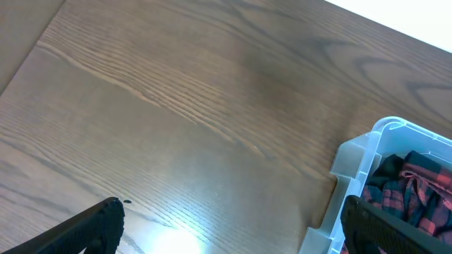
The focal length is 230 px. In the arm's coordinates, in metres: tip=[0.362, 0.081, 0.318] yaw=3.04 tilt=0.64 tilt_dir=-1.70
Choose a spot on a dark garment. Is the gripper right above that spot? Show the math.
Dark garment: at (412, 195)
Spot straight below the gripper: (223, 179)
Error right in the image ≈ 0.271 m
Error up in the image ≈ -0.019 m
Image right, in the arm's axes = (cos(yaw), sin(yaw)) = (cos(3.04), sin(3.04)) = (-0.995, 0.101)
Image up, in the arm's axes = (-sin(yaw), cos(yaw)) = (-0.101, -0.995)
Move = error right × image right + error up × image up = 0.271 × (-0.995, 0.101) + (-0.019) × (-0.101, -0.995) = (-0.268, 0.046) m
Goal = tip + move = (0.362, 0.081) + (-0.268, 0.046) = (0.094, 0.127) m
Distance to move = √((-0.268)² + 0.046²) = 0.272 m
Lined up (within 0.02 m)? 0.272 ≥ 0.02, so no
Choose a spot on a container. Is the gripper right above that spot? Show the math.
Container: at (396, 137)
Spot straight below the gripper: (223, 179)
Error right in the image ≈ 0.251 m
Error up in the image ≈ 0.064 m
Image right, in the arm's axes = (cos(yaw), sin(yaw)) = (cos(3.04), sin(3.04)) = (-0.995, 0.101)
Image up, in the arm's axes = (-sin(yaw), cos(yaw)) = (-0.101, -0.995)
Move = error right × image right + error up × image up = 0.251 × (-0.995, 0.101) + 0.064 × (-0.101, -0.995) = (-0.256, -0.038) m
Goal = tip + move = (0.362, 0.081) + (-0.256, -0.038) = (0.106, 0.043) m
Distance to move = √((-0.256)² + (-0.038)²) = 0.259 m
Lined up (within 0.02 m)? 0.259 ≥ 0.02, so no
